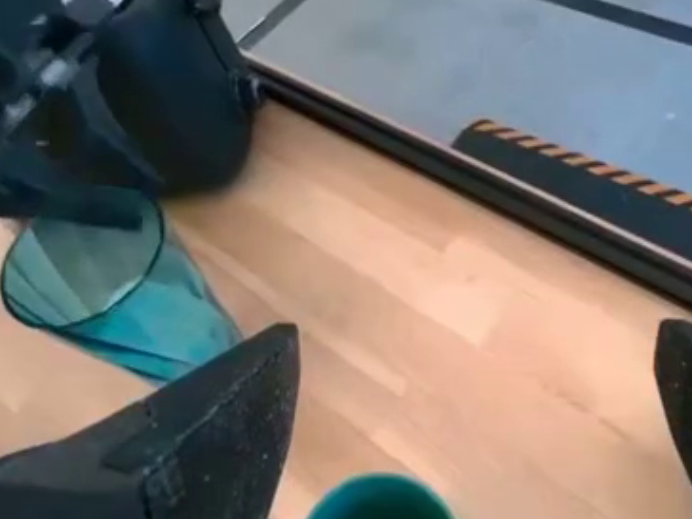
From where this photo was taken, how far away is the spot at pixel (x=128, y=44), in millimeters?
422
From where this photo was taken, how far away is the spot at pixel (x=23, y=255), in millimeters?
354
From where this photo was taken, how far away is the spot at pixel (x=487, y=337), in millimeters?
426
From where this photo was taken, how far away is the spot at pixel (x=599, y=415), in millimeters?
381
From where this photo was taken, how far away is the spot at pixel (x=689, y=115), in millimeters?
1476
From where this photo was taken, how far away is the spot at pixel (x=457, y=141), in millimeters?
1604
